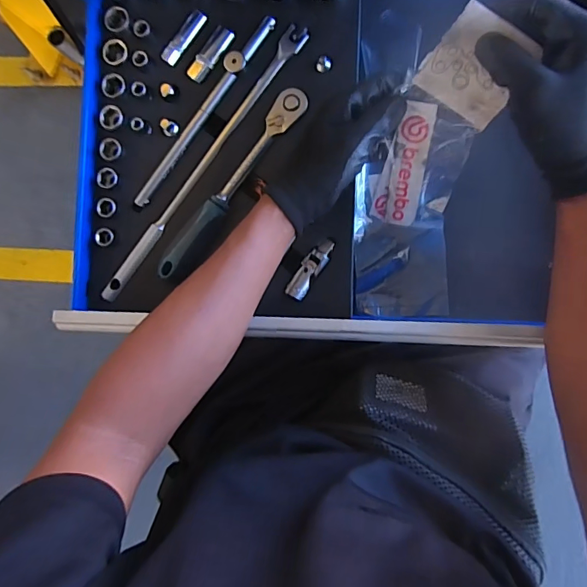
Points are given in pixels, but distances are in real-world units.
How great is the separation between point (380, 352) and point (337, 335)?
0.067 metres

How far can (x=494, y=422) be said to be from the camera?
1.372ft

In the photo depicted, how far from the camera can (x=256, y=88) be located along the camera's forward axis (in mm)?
458

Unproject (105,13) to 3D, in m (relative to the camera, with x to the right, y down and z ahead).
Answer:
(-0.211, -0.315, 0.475)

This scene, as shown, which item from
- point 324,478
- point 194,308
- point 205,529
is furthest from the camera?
point 194,308

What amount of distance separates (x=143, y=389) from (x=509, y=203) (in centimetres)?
38.3

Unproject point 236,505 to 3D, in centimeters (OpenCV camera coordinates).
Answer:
(-3.9, 14.7, 32.0)

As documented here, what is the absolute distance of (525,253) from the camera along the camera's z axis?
1.413 feet

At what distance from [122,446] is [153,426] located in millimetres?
27

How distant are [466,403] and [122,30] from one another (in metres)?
0.539

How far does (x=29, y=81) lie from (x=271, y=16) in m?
1.466

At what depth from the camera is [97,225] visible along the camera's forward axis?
1.585ft

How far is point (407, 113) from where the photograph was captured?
0.389 m

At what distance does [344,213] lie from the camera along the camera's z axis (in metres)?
0.449

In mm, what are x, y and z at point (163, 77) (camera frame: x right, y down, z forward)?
(-144, -241, 473)

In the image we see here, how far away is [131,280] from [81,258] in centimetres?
5.7

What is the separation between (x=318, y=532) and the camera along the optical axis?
29.1cm

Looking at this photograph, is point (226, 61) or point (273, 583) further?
point (226, 61)

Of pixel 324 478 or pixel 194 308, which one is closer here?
pixel 324 478

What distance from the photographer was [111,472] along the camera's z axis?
33.0 cm

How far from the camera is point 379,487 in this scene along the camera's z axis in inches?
13.22

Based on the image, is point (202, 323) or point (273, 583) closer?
point (273, 583)

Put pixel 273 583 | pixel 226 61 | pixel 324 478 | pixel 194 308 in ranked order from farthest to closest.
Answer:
pixel 226 61, pixel 194 308, pixel 324 478, pixel 273 583
